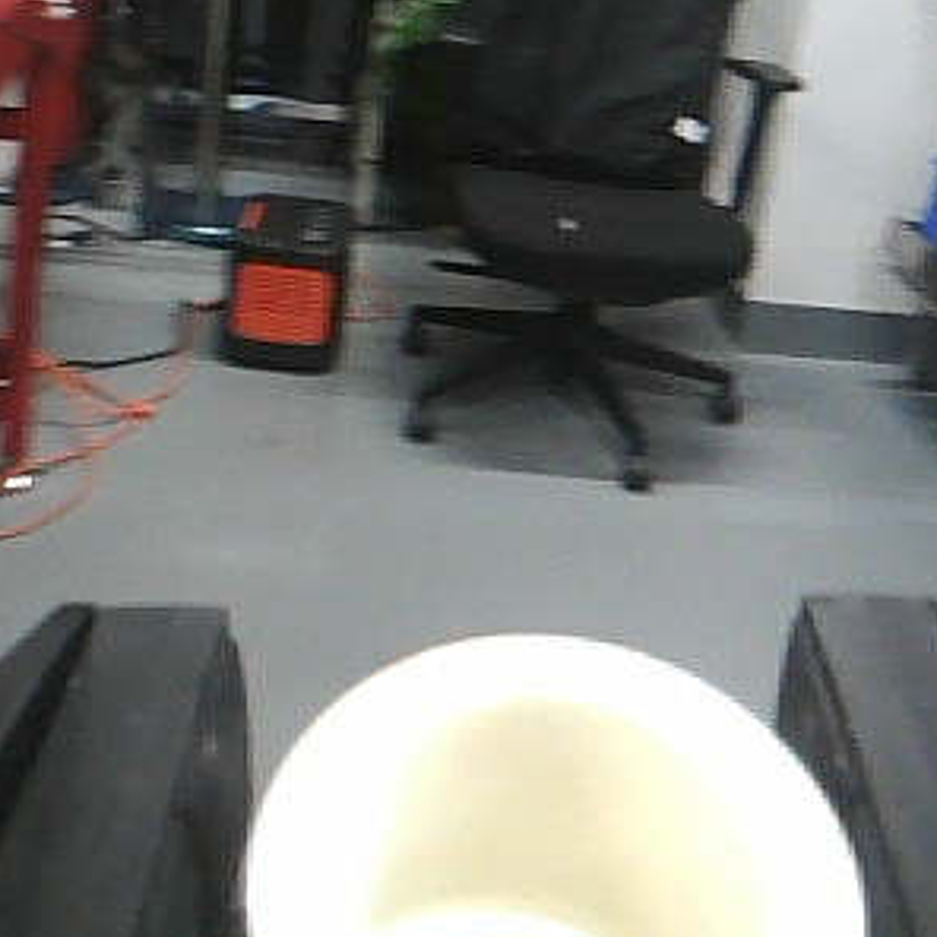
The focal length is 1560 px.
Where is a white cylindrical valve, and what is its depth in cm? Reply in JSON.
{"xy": [539, 859], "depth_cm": 10.7}
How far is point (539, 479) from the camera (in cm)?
268.9
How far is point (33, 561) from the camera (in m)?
2.198
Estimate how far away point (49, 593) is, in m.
2.116
